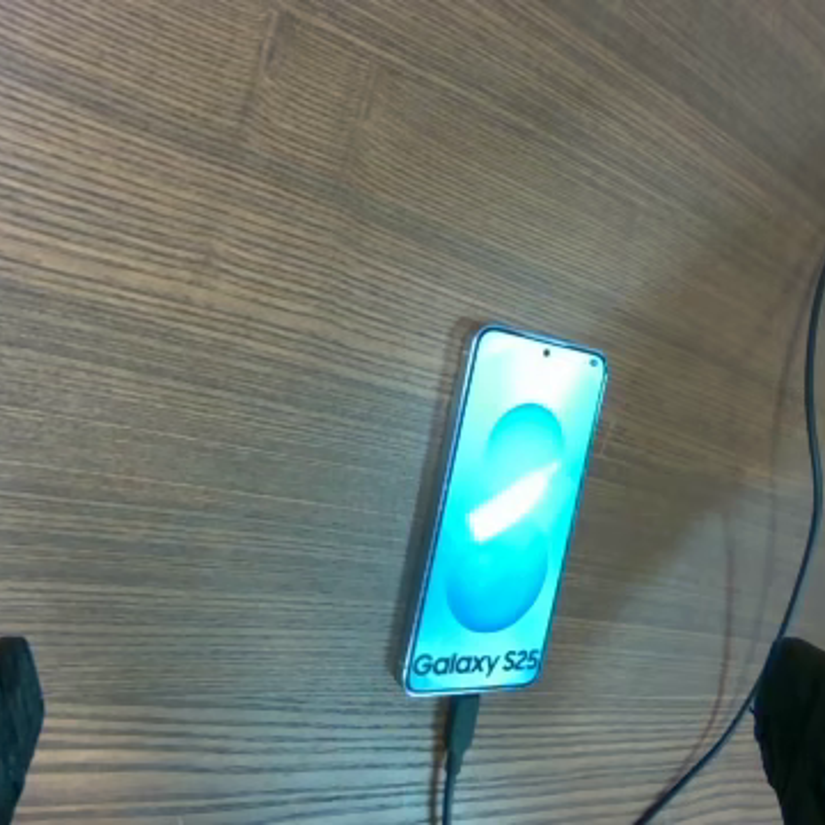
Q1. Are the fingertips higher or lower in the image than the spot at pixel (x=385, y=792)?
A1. Higher.

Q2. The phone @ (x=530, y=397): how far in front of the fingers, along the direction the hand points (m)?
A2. Roughly 0.194 meters.

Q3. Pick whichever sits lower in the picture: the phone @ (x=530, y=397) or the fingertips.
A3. The fingertips.

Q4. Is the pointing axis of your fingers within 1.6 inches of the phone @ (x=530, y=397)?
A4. No.

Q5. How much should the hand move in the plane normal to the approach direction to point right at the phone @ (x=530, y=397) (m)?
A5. 0.049 meters right; 0.050 meters down.

